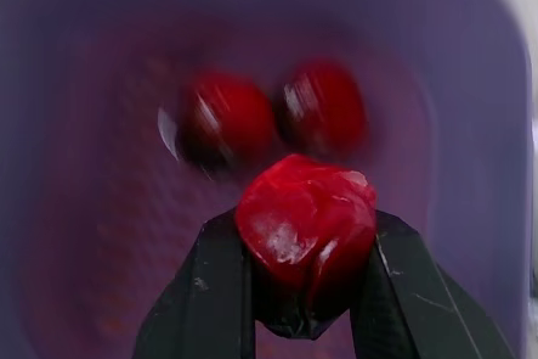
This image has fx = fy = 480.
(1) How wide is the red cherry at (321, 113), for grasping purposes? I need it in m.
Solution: 0.031m
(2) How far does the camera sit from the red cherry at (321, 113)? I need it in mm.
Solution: 165mm
